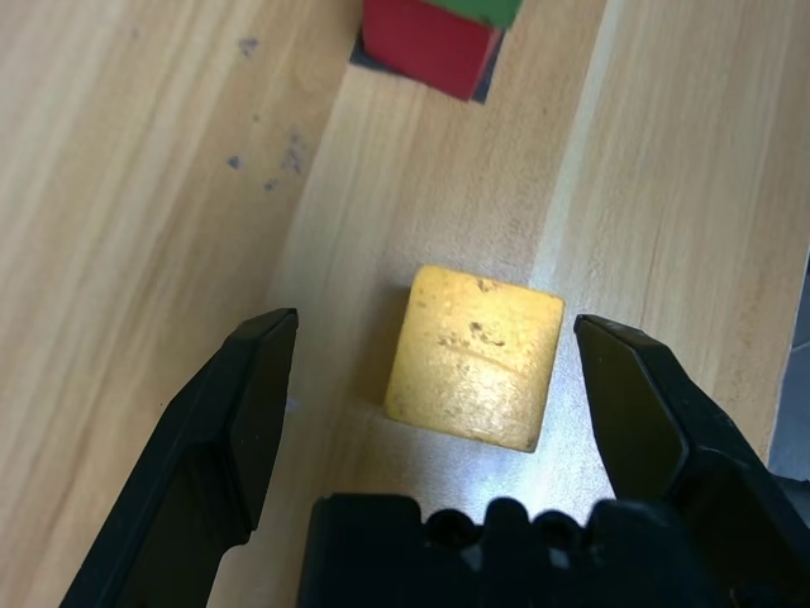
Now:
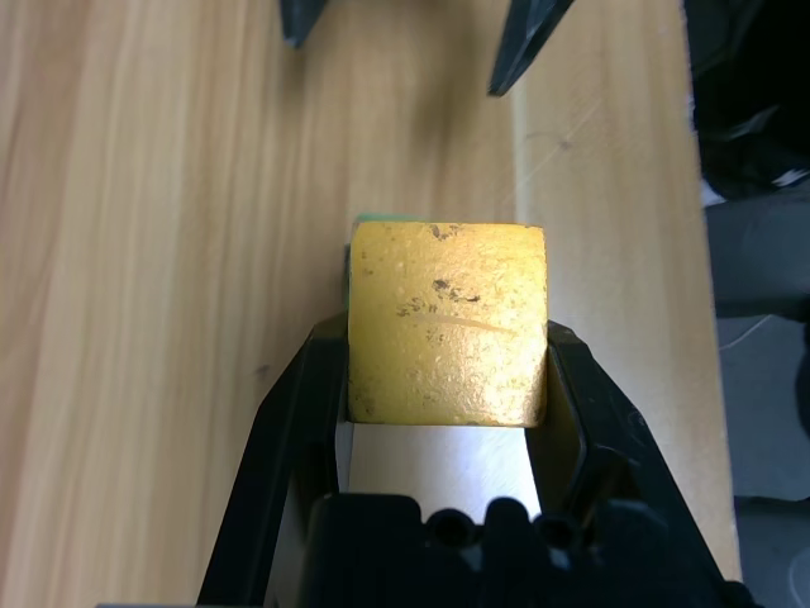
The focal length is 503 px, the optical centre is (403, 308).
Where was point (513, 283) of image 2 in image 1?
moved
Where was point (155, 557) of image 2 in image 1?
[31, 217]
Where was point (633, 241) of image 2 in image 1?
[739, 31]
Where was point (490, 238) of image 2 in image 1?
moved
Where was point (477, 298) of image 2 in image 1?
moved
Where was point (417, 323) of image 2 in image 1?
moved
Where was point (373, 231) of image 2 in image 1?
moved
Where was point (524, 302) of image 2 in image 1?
moved
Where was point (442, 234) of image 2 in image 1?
moved
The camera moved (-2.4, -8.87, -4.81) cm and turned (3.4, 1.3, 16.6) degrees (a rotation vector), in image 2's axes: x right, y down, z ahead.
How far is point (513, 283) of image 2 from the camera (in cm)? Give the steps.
Match in image 1: it moved, so can't triangulate
Depth by eye ≈ 9.9 cm
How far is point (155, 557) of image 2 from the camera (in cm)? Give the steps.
Match in image 1: (31, 217)
Lens distortion: small
Without the rotation = (31, 217) rotated by (-3.4, -1.3, -16.6) degrees = (8, 359)
Shift in y = 359 − 557 = -198 px
Pixels from centre = 359 − 308 = 51 px
Depth = (focal length × move down − pixels from centre × move ahead) / shift = (503 × (-8.87) − 51 × (-4.81)) / (-198) = (-4461.61 − (-245.31)) / (-198) = -4216.3 / (-198) = 21.3 cm
